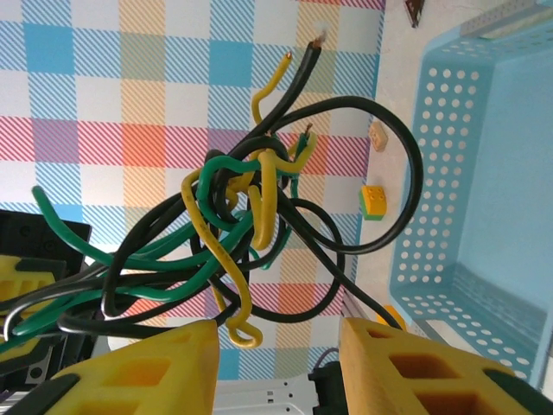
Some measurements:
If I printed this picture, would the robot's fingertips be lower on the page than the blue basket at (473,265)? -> Yes.
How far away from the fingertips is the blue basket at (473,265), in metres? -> 0.369 metres.
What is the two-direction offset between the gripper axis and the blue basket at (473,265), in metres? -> Right by 0.225 metres / down by 0.155 metres.
